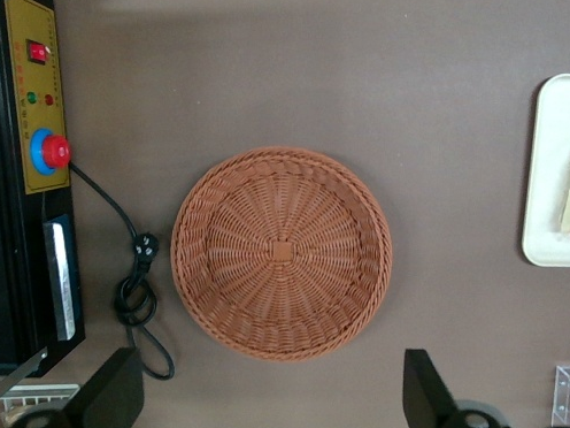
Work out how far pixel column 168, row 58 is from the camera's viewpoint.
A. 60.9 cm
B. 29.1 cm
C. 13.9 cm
A
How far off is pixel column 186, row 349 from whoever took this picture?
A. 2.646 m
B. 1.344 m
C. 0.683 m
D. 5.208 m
C
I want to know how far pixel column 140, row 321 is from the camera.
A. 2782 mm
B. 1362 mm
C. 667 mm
C
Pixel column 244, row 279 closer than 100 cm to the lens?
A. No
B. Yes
B
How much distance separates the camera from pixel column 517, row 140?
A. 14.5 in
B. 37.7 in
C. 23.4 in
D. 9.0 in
C
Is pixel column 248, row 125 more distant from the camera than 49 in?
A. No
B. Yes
A
